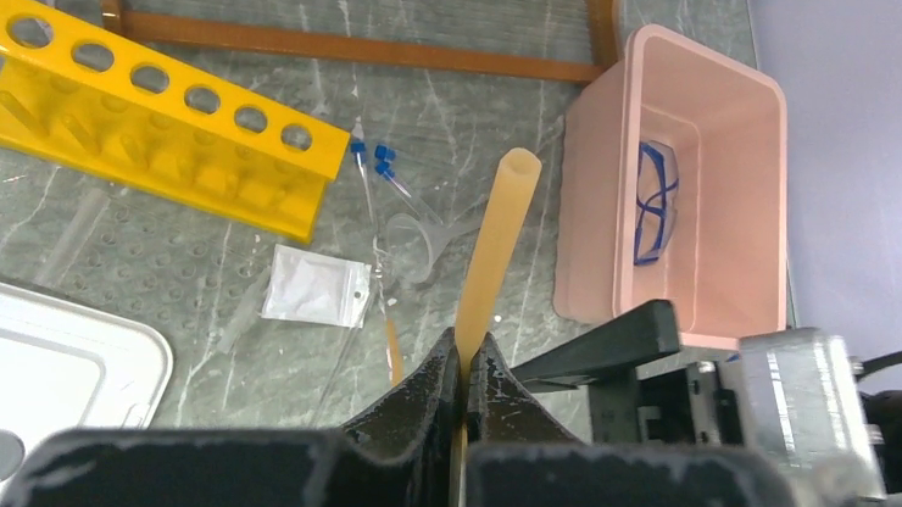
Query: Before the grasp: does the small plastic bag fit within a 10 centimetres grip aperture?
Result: yes
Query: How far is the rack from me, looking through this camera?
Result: about 40.6 centimetres
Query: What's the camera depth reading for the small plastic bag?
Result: about 44.9 centimetres
